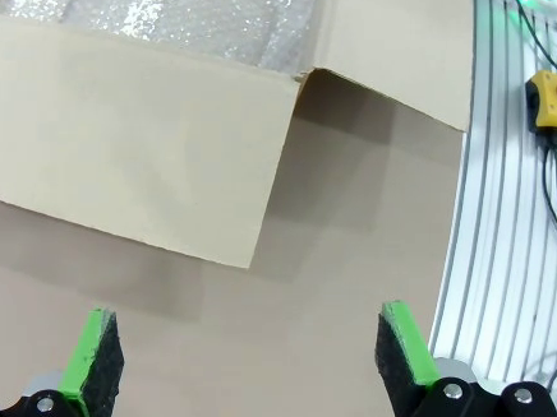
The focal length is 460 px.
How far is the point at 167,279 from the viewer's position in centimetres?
34.6

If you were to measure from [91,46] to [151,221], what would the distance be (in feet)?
0.408

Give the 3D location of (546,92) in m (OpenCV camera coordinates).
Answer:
(0.386, -0.160, 0.573)

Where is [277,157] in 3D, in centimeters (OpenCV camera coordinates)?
(0.0, -3.3, 29.6)

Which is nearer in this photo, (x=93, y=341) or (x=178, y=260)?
(x=93, y=341)

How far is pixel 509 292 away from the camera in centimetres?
55.1

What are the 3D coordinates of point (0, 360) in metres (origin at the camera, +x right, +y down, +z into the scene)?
(-0.218, 0.124, 0.309)

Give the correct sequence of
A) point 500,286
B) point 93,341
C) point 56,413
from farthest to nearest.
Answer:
point 500,286, point 93,341, point 56,413

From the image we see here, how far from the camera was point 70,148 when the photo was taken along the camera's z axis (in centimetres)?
28.4

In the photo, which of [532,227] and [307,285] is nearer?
[307,285]

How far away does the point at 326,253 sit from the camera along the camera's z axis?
372mm

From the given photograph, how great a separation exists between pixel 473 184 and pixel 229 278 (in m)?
0.380

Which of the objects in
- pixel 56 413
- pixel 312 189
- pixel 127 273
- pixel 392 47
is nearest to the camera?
pixel 56 413

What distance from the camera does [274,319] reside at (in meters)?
0.354

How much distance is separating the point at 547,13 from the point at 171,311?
2.545ft

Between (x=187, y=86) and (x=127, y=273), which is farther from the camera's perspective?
(x=127, y=273)

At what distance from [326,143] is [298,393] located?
207 millimetres

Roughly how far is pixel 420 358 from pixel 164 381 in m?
0.269

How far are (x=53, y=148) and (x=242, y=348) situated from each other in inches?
7.97

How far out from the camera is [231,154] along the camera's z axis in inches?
11.53

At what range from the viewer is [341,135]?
0.395 m

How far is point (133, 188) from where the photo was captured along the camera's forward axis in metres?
0.291

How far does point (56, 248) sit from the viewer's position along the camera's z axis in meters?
0.336
